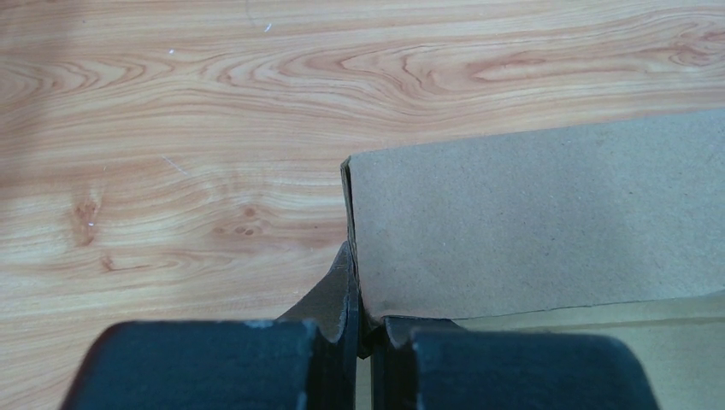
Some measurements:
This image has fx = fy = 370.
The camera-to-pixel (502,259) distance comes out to 3.6 in.
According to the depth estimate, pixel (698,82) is 8.8 in from the camera.
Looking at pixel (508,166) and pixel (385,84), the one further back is pixel (385,84).
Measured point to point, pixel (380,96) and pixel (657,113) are 6.5 in apart.
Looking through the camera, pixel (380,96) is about 8.8 in away.
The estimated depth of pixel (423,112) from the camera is 8.7 in.
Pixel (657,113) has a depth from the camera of 8.6 in.
